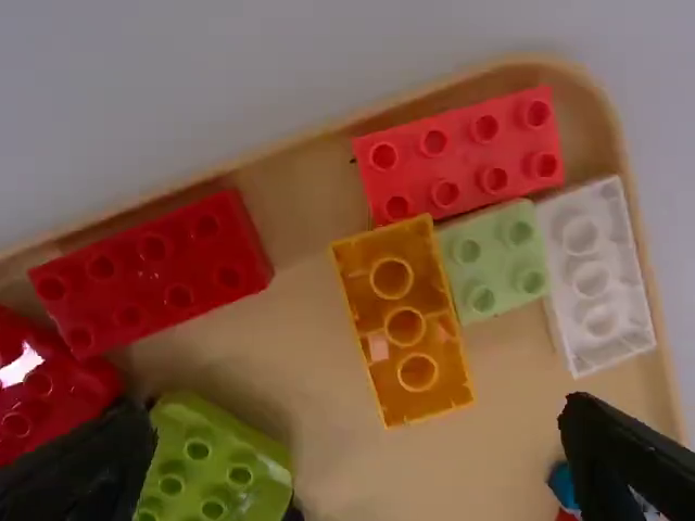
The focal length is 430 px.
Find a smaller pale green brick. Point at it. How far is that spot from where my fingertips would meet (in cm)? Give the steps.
Where the fingertips would meet: pixel (358, 418), depth ≈ 9.5 cm
Smaller pale green brick: pixel (494, 262), depth ≈ 13.4 cm
Forward = object depth - fingertip depth = 13.4 - 9.5 = 3.9 cm
Right of the fingertips ≈ 4.3 cm
Down from the fingertips ≈ -3.5 cm
Distance = √(forward² + right² + down²) = √(3.9² + 4.3² + (-3.5)²) = 6.8 cm
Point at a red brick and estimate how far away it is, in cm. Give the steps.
Position in the image: (467, 152)
Edge pixels: (364, 188), (558, 132)
Size in the image = √((558 - 364)² + (188 - 132)²) = 202 px
Physical size ≈ 6.5 cm
Distance = focal length · physical size / size in the image = 430 · 6.5 / 202 = 13.8 cm
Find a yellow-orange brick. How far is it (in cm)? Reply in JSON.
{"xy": [404, 327], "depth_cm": 13.3}
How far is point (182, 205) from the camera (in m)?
0.14
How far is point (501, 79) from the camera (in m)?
0.14
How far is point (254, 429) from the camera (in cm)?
16.1
